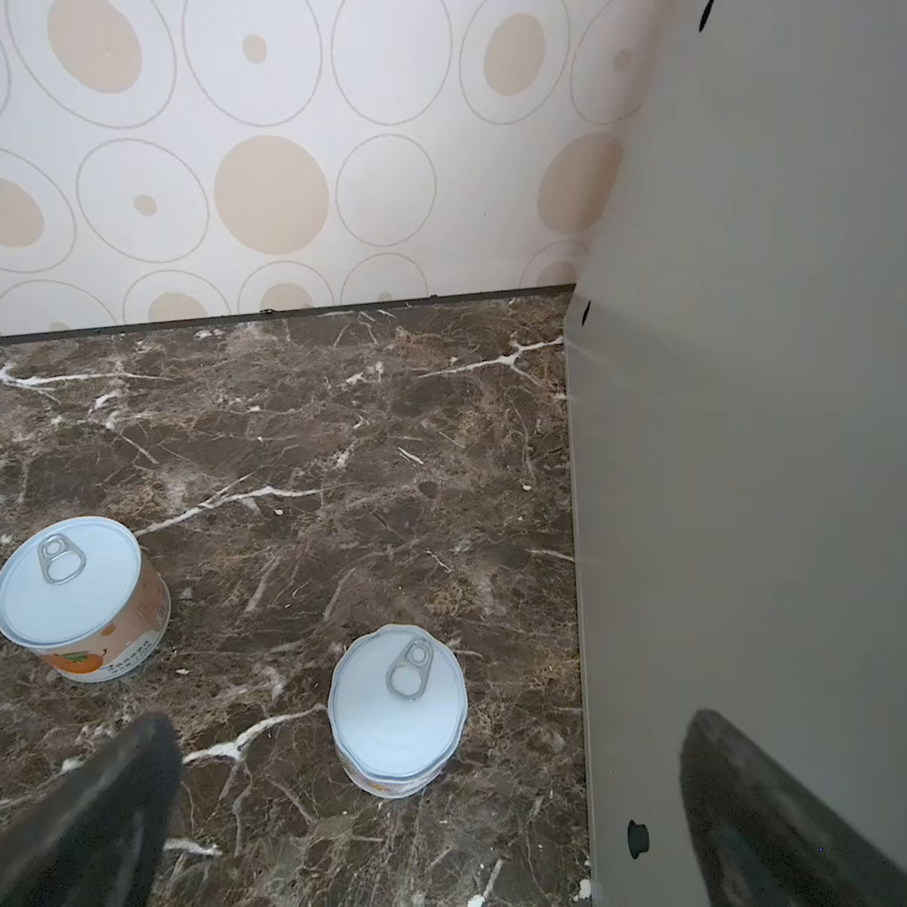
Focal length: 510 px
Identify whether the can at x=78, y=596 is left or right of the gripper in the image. Left
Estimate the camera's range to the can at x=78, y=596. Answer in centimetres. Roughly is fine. 29 cm
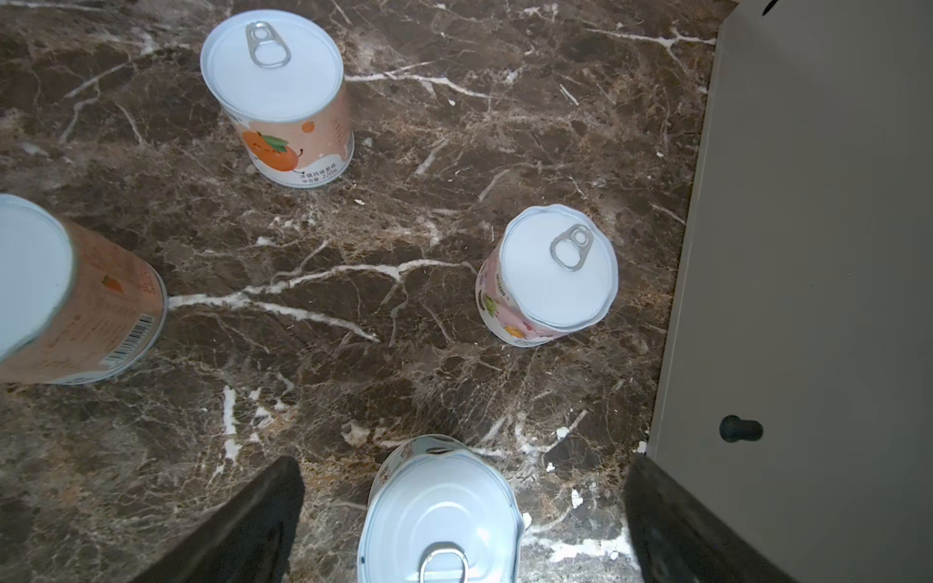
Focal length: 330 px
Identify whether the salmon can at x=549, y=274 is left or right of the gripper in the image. Right
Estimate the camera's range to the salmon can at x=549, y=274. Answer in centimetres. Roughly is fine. 19 cm
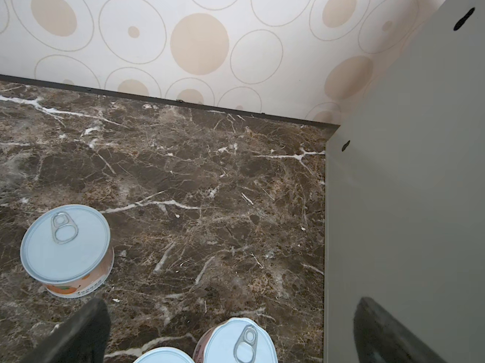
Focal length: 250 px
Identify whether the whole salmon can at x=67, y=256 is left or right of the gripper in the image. Left
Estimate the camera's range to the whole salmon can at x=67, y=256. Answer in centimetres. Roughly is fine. 24 cm
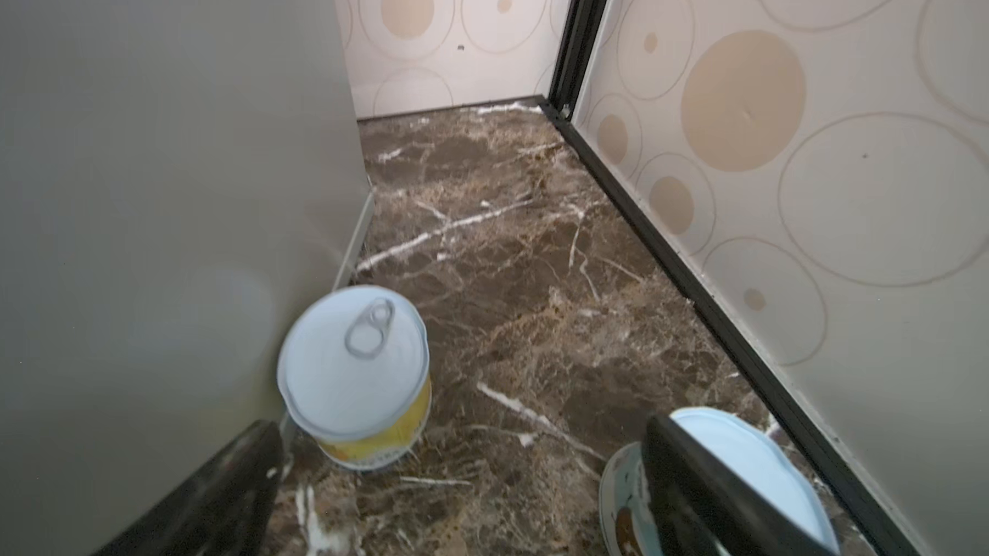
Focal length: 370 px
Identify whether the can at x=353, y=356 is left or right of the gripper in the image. Left
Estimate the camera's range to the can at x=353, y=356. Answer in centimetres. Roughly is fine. 19 cm
